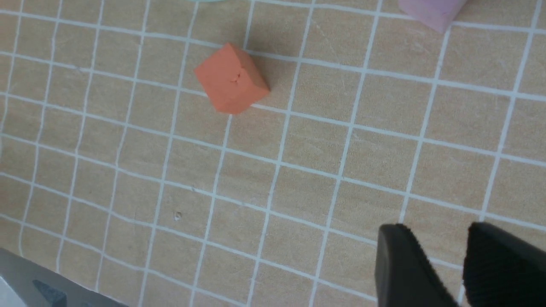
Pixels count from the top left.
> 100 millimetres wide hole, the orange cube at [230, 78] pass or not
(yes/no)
Yes.
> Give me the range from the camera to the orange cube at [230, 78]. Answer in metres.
0.274 metres.
